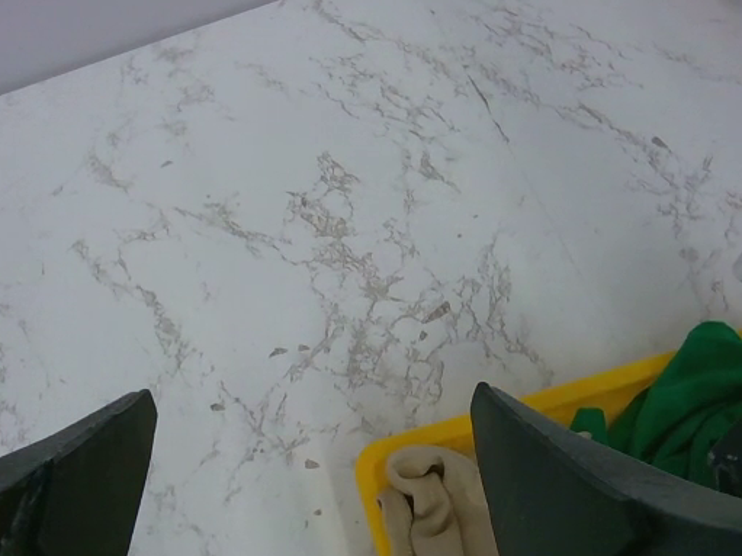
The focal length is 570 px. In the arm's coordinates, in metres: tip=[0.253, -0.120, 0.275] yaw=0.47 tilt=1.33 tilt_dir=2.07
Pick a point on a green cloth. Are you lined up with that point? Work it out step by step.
Green cloth: at (713, 385)
Spot straight below the gripper: (364, 515)
Offset right in the image ≈ 0.198 m
Offset up in the image ≈ 0.060 m
Image right, in the arm's axes = (cos(yaw), sin(yaw)) = (cos(0.47), sin(0.47)) = (0.892, 0.453)
Image up, in the arm's axes = (-sin(yaw), cos(yaw)) = (-0.453, 0.892)
Move = offset right * image right + offset up * image up = 0.198 * (0.892, 0.453) + 0.060 * (-0.453, 0.892) = (0.149, 0.143) m
Target = tip + move = (0.253, -0.120) + (0.149, 0.143) = (0.402, 0.023) m
Distance to move = sqrt(0.149^2 + 0.143^2) = 0.207 m
Lined up (within 0.02 m)? 0.207 >= 0.02, so no
